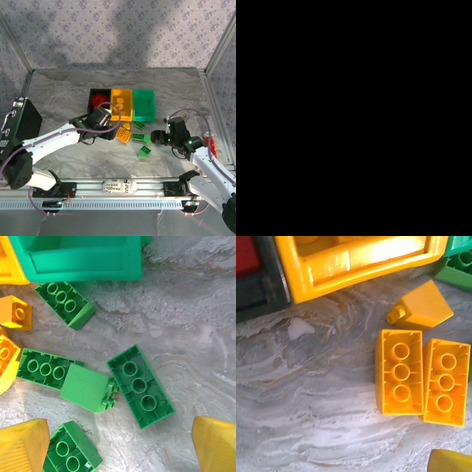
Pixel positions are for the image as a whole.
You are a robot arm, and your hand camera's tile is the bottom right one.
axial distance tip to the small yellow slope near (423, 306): 110 millimeters
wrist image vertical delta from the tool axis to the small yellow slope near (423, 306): up by 42 millimeters
